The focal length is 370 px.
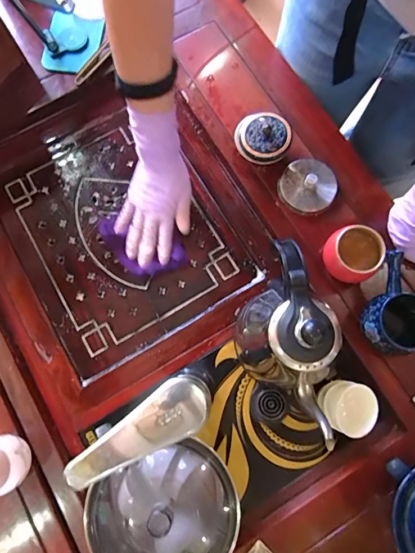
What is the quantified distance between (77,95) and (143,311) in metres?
0.37

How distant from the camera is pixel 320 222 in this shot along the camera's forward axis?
543 millimetres

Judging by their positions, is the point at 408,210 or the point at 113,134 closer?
the point at 408,210

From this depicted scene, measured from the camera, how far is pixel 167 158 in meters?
0.51

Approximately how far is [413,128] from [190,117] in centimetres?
33.3

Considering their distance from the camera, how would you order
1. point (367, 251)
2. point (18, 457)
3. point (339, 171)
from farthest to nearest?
point (339, 171)
point (367, 251)
point (18, 457)

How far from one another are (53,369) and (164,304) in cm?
18.1

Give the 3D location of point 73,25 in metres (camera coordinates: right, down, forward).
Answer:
(-0.219, -0.411, 0.603)

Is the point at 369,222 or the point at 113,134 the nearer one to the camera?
the point at 369,222

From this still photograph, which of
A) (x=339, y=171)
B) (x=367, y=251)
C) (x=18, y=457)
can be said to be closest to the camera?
(x=18, y=457)

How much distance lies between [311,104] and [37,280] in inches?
20.40

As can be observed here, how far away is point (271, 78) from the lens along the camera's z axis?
1.948 ft

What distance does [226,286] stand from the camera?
1.805ft

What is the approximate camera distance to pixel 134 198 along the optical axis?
1.798 feet

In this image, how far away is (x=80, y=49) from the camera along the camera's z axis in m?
0.60

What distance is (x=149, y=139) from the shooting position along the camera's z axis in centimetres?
47.5

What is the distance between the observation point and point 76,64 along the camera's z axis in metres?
0.59

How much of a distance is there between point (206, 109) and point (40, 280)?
1.213ft

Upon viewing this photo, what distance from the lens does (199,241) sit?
0.57 meters

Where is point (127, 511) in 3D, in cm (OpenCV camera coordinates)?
(-8.8, 25.8, 40.4)

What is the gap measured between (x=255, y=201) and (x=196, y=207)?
9.1cm

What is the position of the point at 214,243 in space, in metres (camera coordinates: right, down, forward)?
(0.011, -0.051, 0.566)

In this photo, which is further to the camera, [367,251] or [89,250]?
[89,250]
